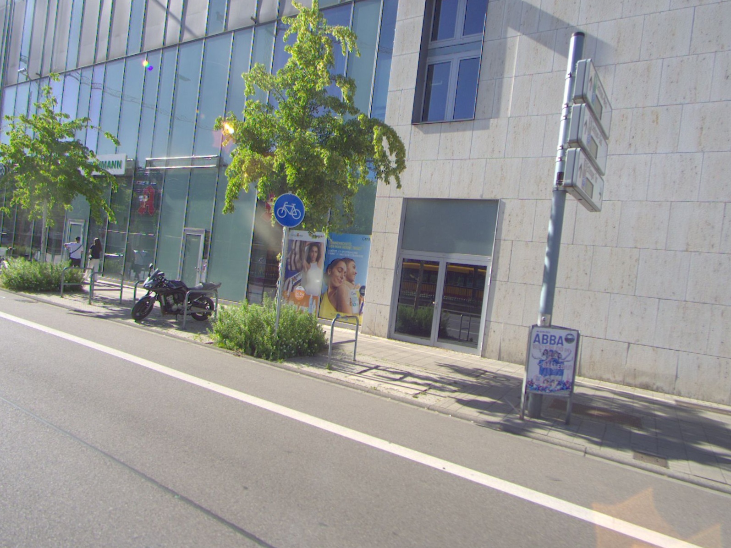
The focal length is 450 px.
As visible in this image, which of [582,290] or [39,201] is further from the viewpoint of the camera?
[39,201]

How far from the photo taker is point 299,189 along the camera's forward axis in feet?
32.5

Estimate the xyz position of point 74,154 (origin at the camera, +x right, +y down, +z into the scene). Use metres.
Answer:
(-8.50, -3.34, 13.34)

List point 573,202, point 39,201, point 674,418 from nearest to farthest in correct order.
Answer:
point 674,418, point 573,202, point 39,201

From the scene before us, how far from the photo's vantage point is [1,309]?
9799mm

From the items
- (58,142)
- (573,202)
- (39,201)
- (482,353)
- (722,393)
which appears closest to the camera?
(722,393)

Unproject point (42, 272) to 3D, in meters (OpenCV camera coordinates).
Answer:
(-9.83, -0.05, 13.87)

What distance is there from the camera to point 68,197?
48.0 ft

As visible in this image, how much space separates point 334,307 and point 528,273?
18.0 feet

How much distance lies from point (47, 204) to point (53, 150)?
1984 millimetres

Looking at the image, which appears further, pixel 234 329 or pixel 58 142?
pixel 58 142

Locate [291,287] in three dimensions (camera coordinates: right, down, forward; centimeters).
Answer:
(-226, 39, 1385)

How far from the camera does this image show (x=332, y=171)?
769cm

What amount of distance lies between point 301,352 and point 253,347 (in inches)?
36.6

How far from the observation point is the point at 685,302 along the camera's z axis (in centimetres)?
852

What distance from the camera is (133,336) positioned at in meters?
8.72

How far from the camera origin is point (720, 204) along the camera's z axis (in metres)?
8.37

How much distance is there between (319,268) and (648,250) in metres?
8.22

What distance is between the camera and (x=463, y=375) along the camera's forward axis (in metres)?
8.30

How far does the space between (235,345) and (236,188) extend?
320 centimetres

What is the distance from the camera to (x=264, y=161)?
8481 mm

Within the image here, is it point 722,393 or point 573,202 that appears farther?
point 573,202

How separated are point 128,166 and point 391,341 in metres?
14.0
